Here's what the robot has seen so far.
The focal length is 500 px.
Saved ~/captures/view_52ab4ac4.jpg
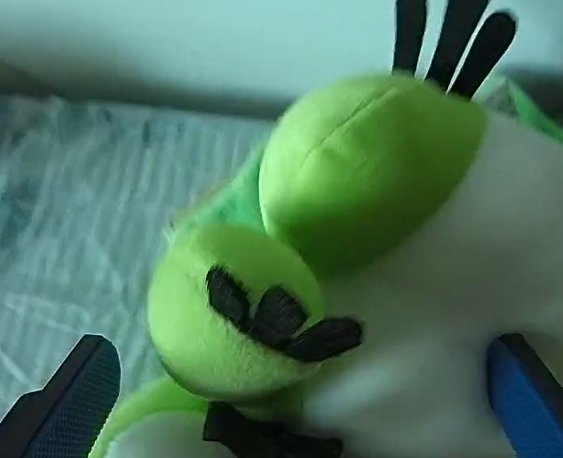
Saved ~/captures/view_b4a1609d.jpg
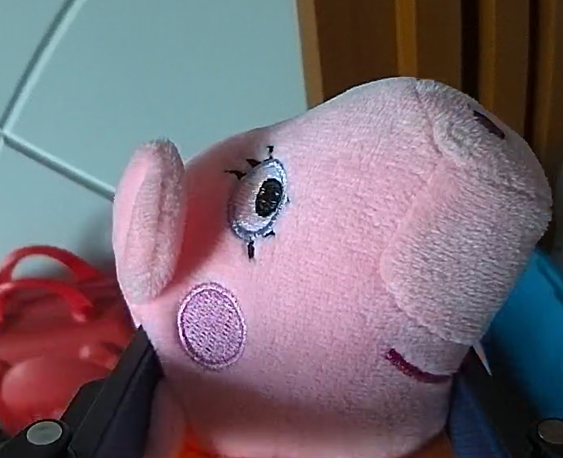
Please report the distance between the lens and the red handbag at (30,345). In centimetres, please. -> 55
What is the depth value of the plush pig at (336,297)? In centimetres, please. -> 9
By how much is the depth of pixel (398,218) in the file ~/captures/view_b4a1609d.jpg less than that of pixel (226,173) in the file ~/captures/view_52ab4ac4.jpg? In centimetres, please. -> 13
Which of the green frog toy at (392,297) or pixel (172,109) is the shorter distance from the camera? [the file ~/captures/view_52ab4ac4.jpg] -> green frog toy at (392,297)
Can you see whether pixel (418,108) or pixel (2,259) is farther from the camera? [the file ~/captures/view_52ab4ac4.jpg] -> pixel (2,259)
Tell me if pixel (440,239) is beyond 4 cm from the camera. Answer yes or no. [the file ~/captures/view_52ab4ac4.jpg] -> yes
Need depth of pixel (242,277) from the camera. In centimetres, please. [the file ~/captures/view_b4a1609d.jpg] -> 9
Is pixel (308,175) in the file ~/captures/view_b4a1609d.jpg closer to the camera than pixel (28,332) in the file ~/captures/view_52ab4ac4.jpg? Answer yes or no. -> yes
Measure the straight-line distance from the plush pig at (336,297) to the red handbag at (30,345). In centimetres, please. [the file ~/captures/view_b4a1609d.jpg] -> 59
